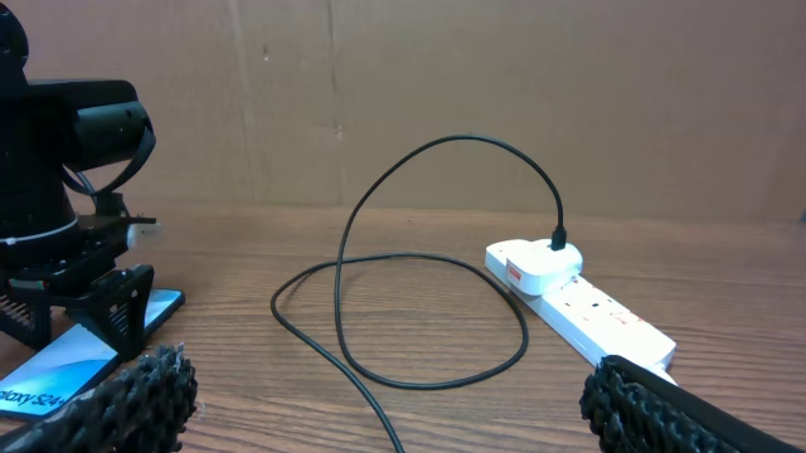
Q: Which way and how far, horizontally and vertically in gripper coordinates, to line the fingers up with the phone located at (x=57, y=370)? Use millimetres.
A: 281 mm to the left, 175 mm down
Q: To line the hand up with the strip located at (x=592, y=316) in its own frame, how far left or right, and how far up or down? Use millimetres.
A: 167 mm to the right, 149 mm down
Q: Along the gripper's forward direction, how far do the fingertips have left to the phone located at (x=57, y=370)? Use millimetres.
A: Approximately 178 mm
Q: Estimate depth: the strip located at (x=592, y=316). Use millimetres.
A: Approximately 355 mm
